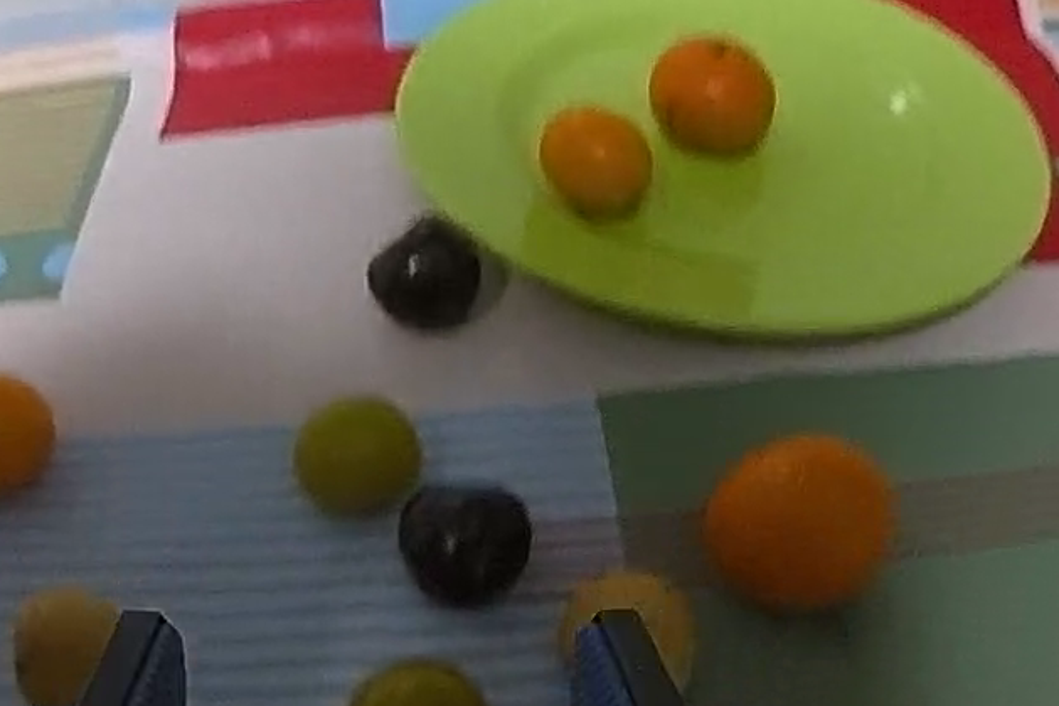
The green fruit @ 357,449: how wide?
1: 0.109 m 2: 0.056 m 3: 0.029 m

3

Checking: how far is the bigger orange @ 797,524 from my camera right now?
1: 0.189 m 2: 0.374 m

1

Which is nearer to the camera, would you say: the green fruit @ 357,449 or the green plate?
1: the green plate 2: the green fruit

2

